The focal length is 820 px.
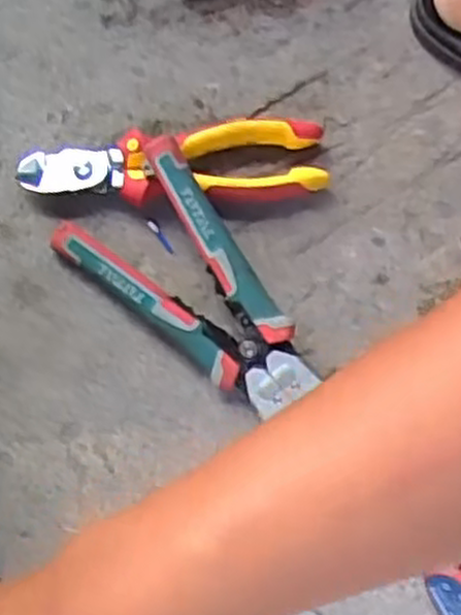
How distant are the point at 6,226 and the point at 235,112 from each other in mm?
179

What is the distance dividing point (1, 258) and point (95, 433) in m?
0.13

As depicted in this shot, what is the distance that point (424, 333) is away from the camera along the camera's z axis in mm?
283

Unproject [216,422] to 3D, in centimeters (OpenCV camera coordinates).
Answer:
(-1.0, 7.4, 53.2)

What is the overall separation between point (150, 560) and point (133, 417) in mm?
265

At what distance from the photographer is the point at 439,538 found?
268mm

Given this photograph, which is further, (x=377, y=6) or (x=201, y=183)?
(x=377, y=6)

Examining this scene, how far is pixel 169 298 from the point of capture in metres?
0.52

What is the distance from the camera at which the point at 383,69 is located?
60.1cm

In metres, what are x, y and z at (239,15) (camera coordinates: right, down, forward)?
(0.007, -0.218, 0.606)

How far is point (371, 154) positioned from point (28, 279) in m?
0.26

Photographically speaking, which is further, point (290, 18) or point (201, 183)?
point (290, 18)

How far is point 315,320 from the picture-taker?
55.4 centimetres

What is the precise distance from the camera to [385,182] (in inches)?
22.92

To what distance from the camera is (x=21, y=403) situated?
1.693 ft

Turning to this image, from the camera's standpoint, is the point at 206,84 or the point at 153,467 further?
the point at 206,84

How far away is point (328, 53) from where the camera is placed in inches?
23.40

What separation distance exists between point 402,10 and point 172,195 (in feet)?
0.78

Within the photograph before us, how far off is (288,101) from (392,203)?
10.2 centimetres

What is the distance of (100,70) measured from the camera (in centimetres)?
57.2

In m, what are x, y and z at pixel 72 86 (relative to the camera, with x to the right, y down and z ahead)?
(-0.112, -0.157, 0.566)
